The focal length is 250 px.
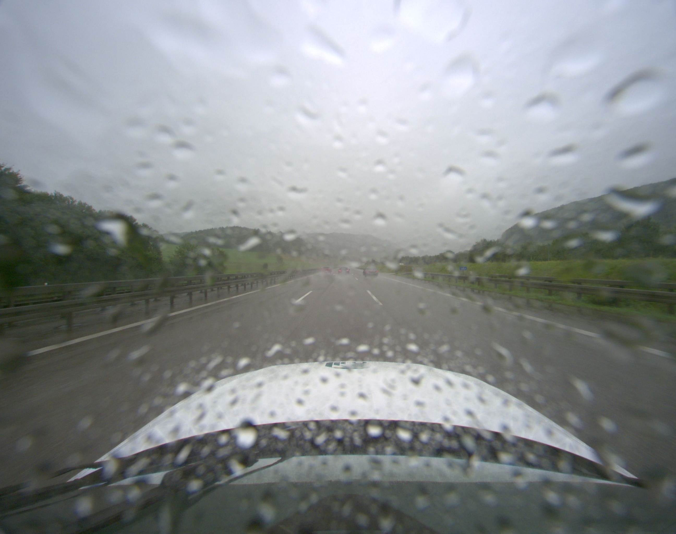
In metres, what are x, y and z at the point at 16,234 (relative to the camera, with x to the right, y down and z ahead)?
(-29.24, -2.75, 22.65)

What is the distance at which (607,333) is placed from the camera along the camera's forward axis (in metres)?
5.45

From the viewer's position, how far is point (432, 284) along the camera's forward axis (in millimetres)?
19766

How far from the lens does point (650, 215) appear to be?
3930 centimetres

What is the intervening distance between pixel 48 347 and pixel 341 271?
110 feet

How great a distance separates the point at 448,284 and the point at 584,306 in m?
10.7

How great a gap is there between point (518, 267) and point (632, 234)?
4037 centimetres

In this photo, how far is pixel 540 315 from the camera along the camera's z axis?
722cm

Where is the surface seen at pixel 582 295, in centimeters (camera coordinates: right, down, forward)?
(907, 113, 958)

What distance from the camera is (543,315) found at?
7177mm

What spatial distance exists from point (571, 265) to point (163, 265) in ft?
167

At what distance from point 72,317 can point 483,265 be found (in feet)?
84.5

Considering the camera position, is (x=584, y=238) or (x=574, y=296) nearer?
(x=574, y=296)

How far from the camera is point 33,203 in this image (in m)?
23.7

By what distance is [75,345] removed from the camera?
5098 millimetres

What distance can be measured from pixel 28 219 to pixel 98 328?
27.6 metres

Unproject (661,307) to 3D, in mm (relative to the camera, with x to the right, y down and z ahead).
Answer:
(10699, 1382, 8502)

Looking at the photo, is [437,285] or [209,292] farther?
[437,285]

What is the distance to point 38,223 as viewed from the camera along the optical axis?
2758 centimetres

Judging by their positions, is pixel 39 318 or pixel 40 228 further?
pixel 40 228

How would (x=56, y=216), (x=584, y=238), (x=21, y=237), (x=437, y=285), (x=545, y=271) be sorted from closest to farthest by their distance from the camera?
(x=545, y=271) → (x=437, y=285) → (x=21, y=237) → (x=56, y=216) → (x=584, y=238)

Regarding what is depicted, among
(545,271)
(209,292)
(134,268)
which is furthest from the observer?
(134,268)

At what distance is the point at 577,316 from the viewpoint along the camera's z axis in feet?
23.1
